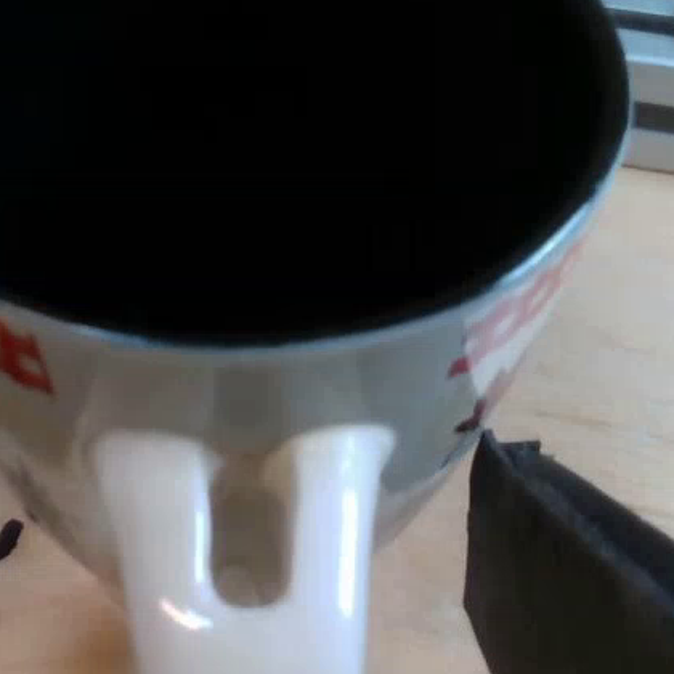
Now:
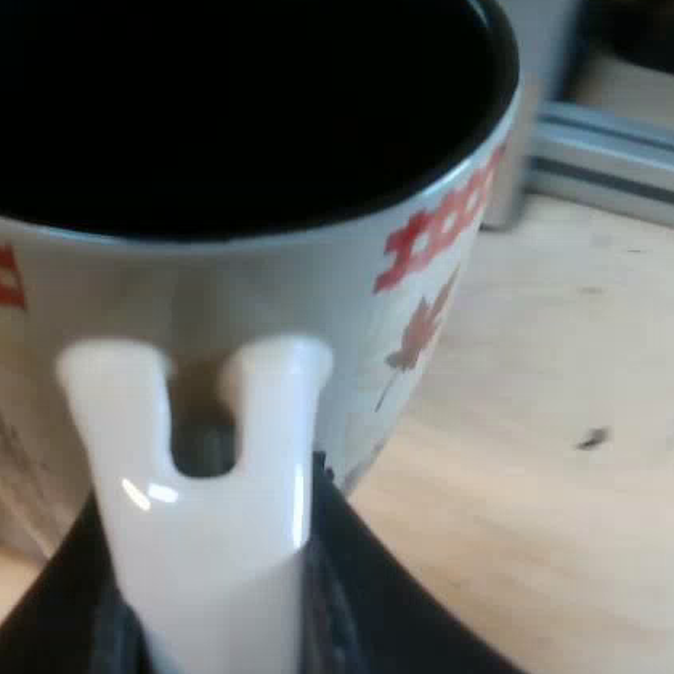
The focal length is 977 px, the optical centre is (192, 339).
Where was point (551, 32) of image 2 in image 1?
out of view
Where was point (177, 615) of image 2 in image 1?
out of view
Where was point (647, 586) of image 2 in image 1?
out of view
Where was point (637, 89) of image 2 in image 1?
out of view
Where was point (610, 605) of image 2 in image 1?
out of view
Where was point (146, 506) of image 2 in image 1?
moved
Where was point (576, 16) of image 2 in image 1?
out of view
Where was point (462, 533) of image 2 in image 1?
out of view
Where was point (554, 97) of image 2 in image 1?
out of view
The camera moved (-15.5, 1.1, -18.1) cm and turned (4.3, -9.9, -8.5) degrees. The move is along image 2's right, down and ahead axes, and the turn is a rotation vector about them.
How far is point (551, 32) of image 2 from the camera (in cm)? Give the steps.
In image 1: out of view, so can't triangulate
Estimated depth ≈ 40.9 cm
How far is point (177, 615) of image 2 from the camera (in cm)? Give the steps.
In image 1: out of view, so can't triangulate
Estimated depth ≈ 8.5 cm
